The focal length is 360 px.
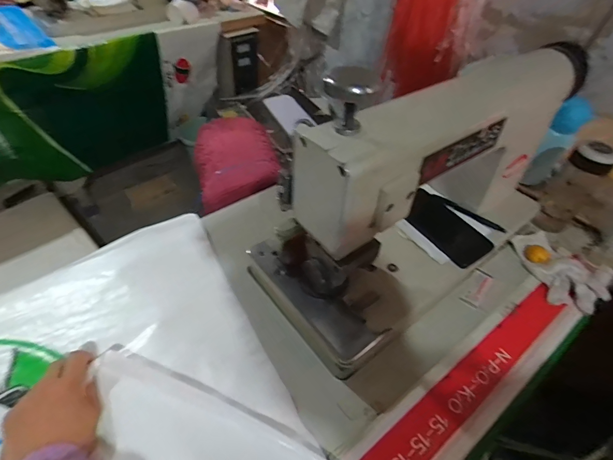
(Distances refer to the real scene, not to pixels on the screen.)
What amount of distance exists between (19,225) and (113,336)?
4.199 feet

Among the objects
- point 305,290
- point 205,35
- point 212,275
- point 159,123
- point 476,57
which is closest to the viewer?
point 305,290

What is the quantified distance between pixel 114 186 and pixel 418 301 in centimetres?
169.5

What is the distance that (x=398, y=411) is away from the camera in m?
0.454

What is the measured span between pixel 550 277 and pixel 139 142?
5.650ft

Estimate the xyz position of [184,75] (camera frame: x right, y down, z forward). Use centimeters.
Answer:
(-55.5, -70.4, 162.9)

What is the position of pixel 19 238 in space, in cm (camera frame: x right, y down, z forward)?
(-111.1, 3.3, 138.5)

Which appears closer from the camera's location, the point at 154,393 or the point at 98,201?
the point at 154,393

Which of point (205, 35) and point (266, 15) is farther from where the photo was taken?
point (266, 15)

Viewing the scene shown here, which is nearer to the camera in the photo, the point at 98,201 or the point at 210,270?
the point at 210,270

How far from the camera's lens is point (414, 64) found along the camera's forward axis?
3.745 feet

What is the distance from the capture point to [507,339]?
0.523 m

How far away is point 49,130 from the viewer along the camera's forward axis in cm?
143.5

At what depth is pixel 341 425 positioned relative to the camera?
1.446 ft

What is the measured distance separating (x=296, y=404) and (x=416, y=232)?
32.4 cm

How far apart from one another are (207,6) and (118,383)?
5.852 feet

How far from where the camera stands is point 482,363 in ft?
1.642

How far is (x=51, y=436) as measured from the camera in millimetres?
352

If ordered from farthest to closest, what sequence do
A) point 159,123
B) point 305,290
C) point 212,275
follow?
point 159,123 > point 212,275 > point 305,290

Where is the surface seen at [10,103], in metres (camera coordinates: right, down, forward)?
(-1.057, -0.452, 1.279)

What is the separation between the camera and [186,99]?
1.715 m

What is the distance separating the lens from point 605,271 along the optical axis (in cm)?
61.7

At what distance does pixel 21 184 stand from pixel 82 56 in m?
0.741
